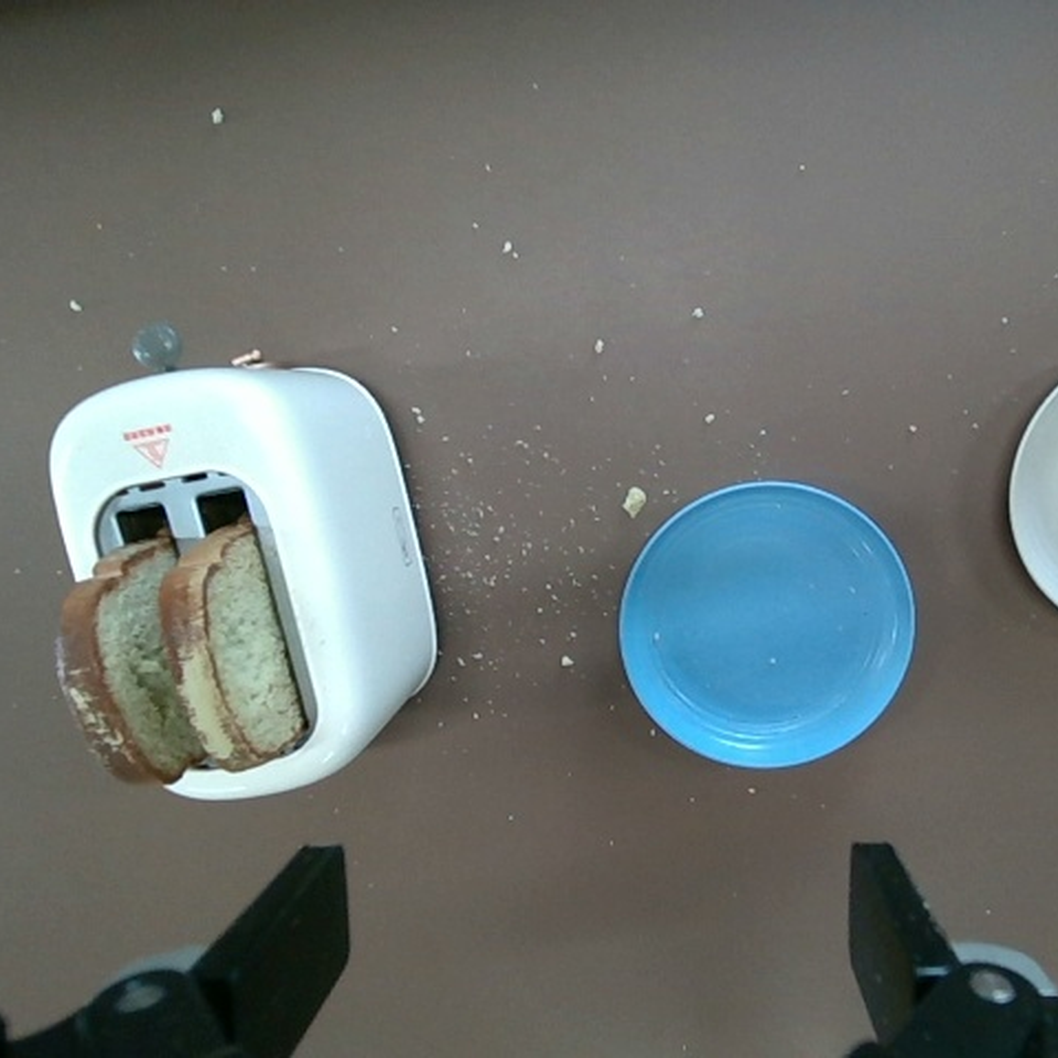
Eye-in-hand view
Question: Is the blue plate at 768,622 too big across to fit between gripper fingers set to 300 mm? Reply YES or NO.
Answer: NO

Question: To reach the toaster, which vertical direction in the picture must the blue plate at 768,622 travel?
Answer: up

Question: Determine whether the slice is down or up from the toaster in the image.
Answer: down

